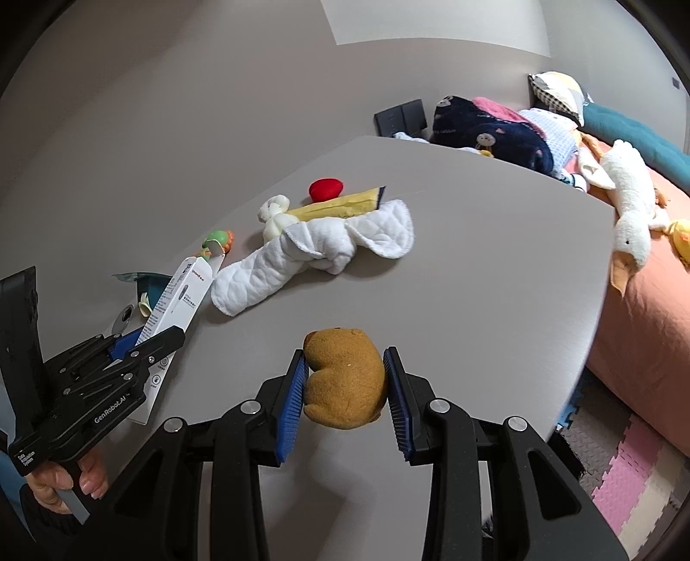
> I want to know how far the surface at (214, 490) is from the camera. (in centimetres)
4.3 centimetres
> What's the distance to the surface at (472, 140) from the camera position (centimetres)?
46.6 centimetres
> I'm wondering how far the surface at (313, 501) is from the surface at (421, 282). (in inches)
7.3 inches
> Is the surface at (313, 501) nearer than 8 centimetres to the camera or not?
No
